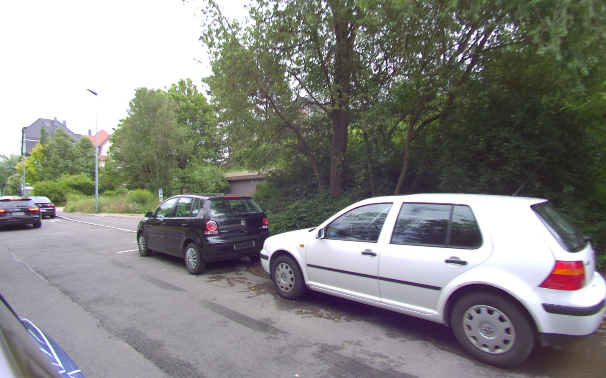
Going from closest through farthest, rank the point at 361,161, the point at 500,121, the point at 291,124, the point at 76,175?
the point at 500,121
the point at 361,161
the point at 291,124
the point at 76,175

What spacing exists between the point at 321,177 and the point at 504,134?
5.98 m

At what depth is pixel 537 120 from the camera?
524 cm

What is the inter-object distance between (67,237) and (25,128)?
2806 inches

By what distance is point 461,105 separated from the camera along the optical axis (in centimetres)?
615

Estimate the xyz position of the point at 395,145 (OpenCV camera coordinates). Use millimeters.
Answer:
(2751, -1158, 8880)

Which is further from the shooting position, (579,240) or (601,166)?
(601,166)

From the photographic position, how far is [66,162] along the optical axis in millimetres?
46715

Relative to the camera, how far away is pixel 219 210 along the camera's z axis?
6.03m

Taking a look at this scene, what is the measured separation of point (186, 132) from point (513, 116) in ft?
83.5

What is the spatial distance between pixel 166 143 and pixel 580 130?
24.9m

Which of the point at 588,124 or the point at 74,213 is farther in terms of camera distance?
the point at 74,213

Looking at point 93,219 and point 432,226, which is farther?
point 93,219

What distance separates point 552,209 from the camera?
8.42 ft

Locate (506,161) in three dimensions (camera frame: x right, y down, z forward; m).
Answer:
(4.00, -0.49, 6.04)

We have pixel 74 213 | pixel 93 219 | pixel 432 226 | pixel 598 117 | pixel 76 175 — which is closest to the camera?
pixel 432 226

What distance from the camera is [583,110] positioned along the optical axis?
212 inches

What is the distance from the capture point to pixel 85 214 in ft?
69.6

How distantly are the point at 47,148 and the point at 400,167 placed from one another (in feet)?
183

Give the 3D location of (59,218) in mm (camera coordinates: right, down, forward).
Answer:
(-14710, 1828, 19422)

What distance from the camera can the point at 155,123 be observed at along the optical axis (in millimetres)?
25049

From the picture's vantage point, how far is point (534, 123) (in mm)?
5638

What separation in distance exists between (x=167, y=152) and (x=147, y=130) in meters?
2.38
